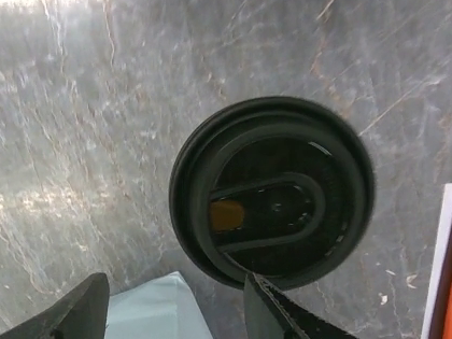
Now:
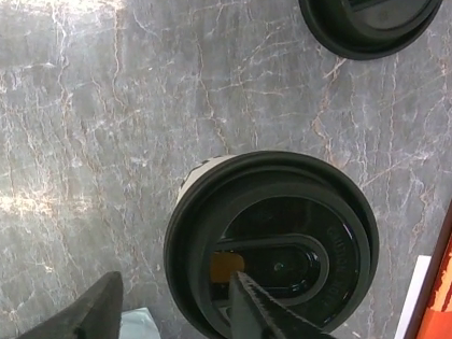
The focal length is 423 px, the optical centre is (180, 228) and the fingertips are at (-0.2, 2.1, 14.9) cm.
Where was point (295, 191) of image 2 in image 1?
[277, 131]
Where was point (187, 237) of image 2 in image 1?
[187, 196]
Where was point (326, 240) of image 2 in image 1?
[316, 174]
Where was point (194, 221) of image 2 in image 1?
[190, 179]
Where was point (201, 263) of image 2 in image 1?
[199, 215]
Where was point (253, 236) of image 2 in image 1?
[245, 181]
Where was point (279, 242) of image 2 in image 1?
[271, 183]
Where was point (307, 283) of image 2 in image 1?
[305, 219]
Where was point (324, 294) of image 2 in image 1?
[324, 227]
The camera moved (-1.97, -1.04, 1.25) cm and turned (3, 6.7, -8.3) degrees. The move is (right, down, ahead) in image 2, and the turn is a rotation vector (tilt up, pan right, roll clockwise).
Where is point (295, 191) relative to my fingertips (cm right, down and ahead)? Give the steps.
Same point in image 1: (277, 131)
Lens distortion: small
Corrected for the turn = (277, 131) rotated by (-3, -6.7, 8.3) degrees = (236, 167)
Disparity in x = 236 - 295 = -59 px
Pixels from centre = 236 - 180 = 56 px
Depth = (focal length * move right - pixels from centre * move ahead) / disparity = (423 * (-1.97) - 56 * 1.25) / (-59) = (-833.31 - 70) / (-59) = -903.31 / (-59) = 15.3 cm
Right of the camera = (x - centre x) * depth / focal length = (295 - 180) * 15.3 / 423 = 4.2 cm
Down from the camera = (y - centre y) * depth / focal length = (191 - 228) * 15.3 / 423 = -1.3 cm
From the fingertips = (right, down, depth) - fingertips = (4.2, -1.3, 15.3) - (-0.2, 2.1, 14.9) = (4.4, -3.4, 0.4) cm
Between the fingers? no
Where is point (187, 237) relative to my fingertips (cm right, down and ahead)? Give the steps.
Same point in image 1: (187, 196)
Lens distortion: small
Corrected for the turn = (187, 196) rotated by (-3, -6.7, 8.3) degrees = (141, 216)
Disparity in x = 141 - 187 = -46 px
Pixels from centre = 141 - 180 = -39 px
Depth = (focal length * move right - pixels from centre * move ahead) / disparity = (423 * (-1.97) - (-39) * 1.25) / (-46) = (-833.31 - (-48.75)) / (-46) = -784.56 / (-46) = 17.1 cm
Right of the camera = (x - centre x) * depth / focal length = (187 - 180) * 17.1 / 423 = 0.3 cm
Down from the camera = (y - centre y) * depth / focal length = (237 - 228) * 17.1 / 423 = 0.4 cm
From the fingertips = (right, down, depth) - fingertips = (0.3, 0.4, 17.1) - (-0.2, 2.1, 14.9) = (0.5, -1.7, 2.2) cm
Between the fingers? no
